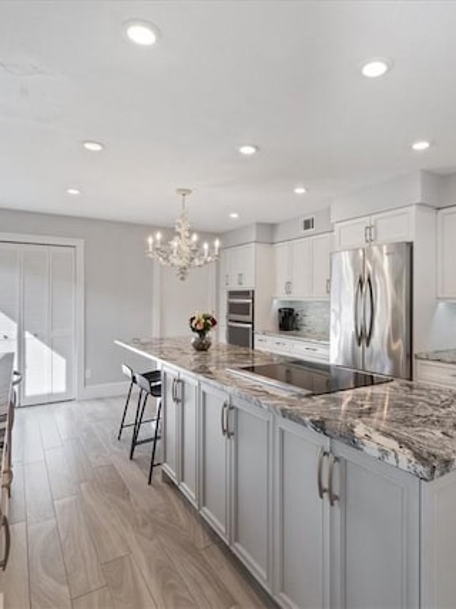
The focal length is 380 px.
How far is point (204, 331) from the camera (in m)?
3.15
